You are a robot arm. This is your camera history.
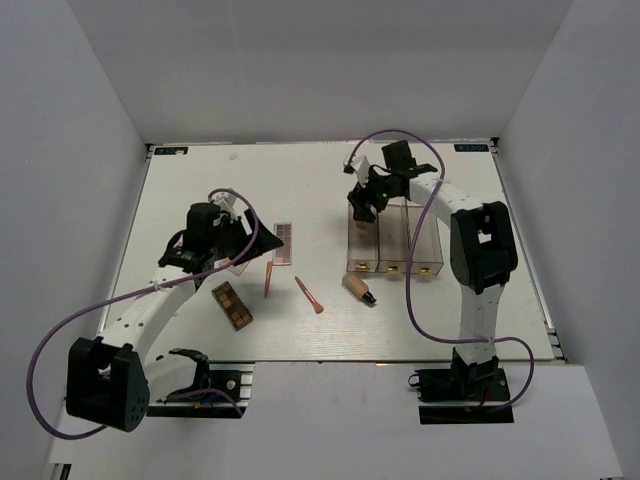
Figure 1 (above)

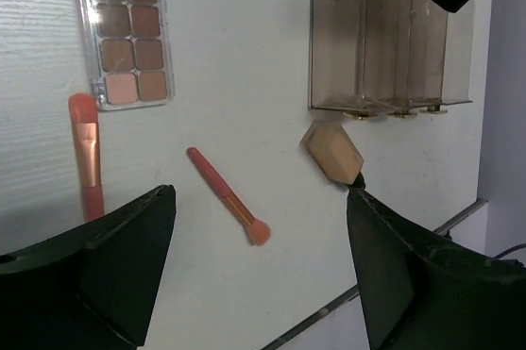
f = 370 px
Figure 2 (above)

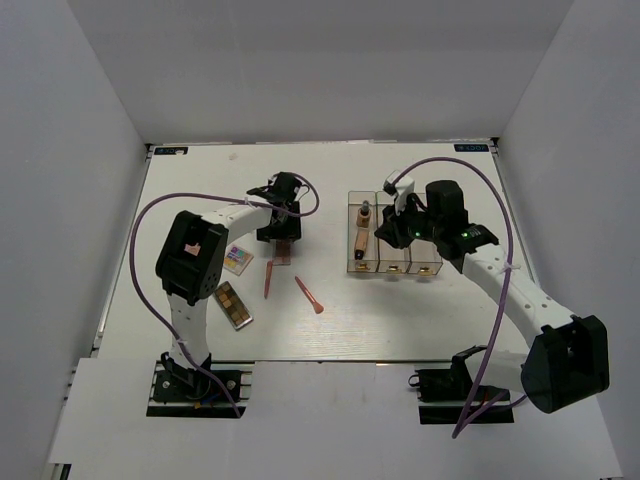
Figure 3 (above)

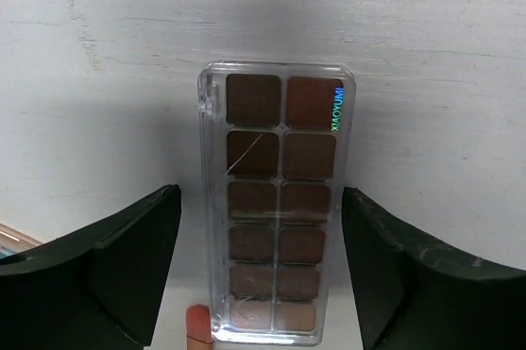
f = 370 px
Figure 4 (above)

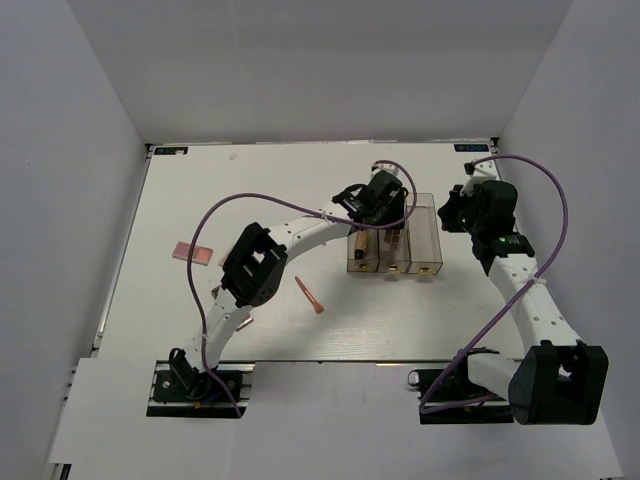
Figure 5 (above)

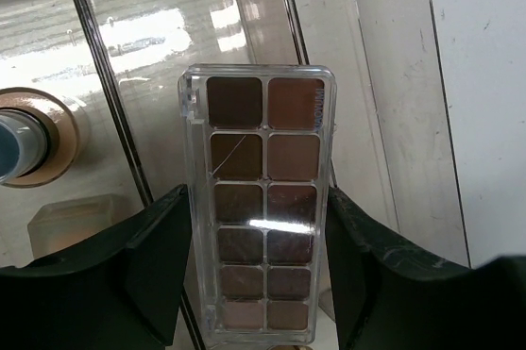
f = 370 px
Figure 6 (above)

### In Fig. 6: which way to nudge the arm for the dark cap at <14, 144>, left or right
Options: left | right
left

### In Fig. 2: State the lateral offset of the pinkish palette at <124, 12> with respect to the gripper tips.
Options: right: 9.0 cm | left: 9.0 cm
left: 9.0 cm

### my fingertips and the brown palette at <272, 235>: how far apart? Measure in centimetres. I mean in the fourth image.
1.9 cm

